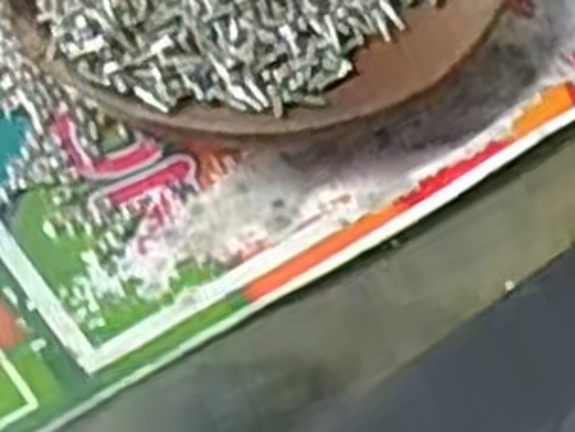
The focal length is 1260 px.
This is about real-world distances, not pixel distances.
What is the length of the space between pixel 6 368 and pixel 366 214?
0.08 meters

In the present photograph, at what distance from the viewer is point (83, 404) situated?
0.785 ft

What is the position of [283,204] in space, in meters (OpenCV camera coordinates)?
(-0.001, -0.002, 0.268)

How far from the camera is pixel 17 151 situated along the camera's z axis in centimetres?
27.7

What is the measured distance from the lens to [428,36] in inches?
11.02

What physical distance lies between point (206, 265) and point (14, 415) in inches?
1.90

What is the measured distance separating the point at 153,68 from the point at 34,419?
7.9cm

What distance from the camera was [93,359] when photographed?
0.24 metres

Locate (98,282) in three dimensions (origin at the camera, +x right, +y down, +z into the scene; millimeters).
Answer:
(-38, 13, 258)

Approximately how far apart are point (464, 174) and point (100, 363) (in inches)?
3.41

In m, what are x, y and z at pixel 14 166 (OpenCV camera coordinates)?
(-0.058, -0.010, 0.275)

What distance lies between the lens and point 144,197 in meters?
0.27

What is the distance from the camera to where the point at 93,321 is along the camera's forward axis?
0.25 metres

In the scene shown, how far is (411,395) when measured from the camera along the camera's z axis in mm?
238

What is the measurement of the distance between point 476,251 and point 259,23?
0.07 m

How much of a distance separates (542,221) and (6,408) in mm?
115

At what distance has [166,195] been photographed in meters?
0.27

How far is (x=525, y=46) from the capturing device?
0.952 feet

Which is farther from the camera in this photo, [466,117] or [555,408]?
[466,117]
